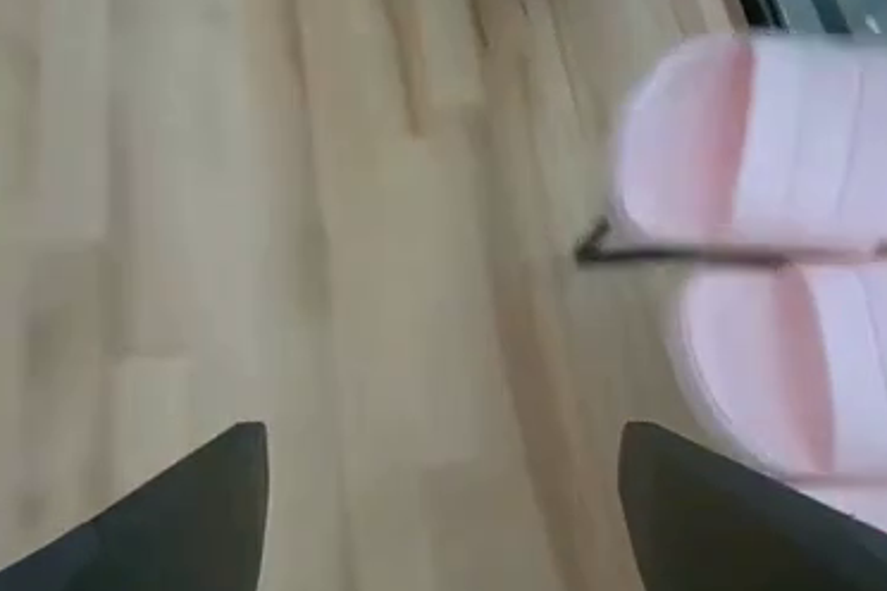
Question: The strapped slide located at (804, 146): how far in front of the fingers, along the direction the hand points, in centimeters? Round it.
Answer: Roughly 27 centimeters

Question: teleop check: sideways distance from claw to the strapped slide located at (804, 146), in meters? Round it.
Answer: 0.18 meters right

